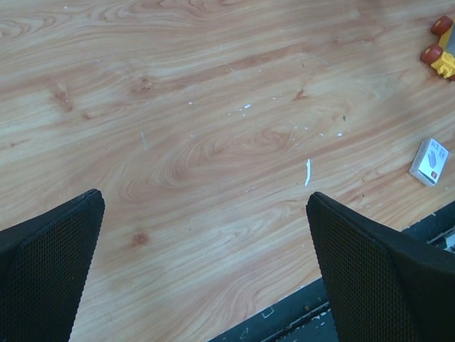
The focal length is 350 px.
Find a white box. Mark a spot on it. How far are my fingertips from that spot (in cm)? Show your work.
Where the fingertips would meet: pixel (203, 196), depth ≈ 14.9 cm
White box: pixel (429, 161), depth ≈ 43.9 cm
Ahead = object depth - fingertip depth = 43.9 - 14.9 = 29.0 cm
Right of the fingertips ≈ 28.8 cm
Down from the fingertips ≈ -0.7 cm
Straight-line distance = √(ahead² + right² + down²) = √(29.0² + 28.8² + (-0.7)²) = 40.9 cm
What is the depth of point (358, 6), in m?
0.515
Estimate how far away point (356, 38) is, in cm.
49.4
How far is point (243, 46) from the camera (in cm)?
44.3
